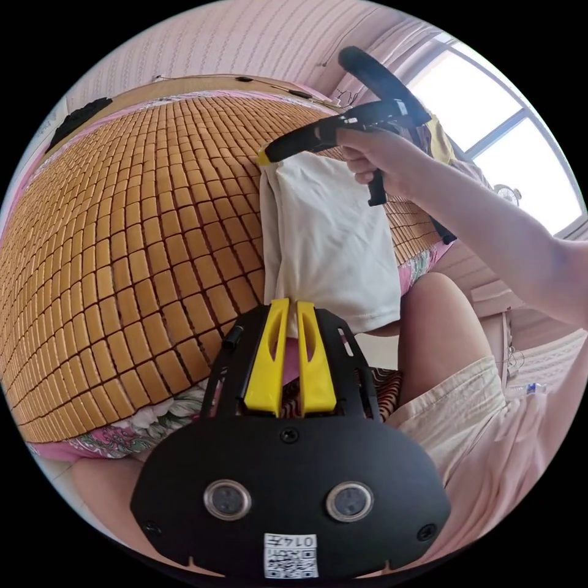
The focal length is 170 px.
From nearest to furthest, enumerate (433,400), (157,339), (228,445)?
(228,445) < (157,339) < (433,400)

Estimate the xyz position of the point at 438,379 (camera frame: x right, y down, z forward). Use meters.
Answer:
(0.232, 0.132, 0.209)

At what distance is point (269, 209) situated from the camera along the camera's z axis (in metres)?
0.230

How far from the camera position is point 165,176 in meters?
0.190

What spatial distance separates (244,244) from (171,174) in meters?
0.200

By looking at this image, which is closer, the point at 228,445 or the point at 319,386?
the point at 228,445

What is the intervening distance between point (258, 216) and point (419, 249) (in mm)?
445

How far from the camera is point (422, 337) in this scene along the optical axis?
28.4 centimetres

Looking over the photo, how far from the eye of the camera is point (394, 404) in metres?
0.235

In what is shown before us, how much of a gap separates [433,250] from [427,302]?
0.280 m

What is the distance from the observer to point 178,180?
197mm

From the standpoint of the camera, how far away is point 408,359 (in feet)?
0.932

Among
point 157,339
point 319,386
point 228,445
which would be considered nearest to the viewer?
point 228,445

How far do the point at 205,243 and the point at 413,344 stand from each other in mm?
398

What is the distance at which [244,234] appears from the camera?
21.8cm

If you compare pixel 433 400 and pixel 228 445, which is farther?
pixel 433 400

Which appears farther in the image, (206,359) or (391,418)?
(391,418)

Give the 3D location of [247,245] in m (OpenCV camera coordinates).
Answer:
(-0.066, -0.070, 0.215)

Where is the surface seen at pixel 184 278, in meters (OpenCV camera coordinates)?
(-0.131, -0.024, 0.174)

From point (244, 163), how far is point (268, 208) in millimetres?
141

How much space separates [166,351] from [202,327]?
0.049 metres

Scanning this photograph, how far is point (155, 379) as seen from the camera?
0.431 ft

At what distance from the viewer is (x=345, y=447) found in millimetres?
42
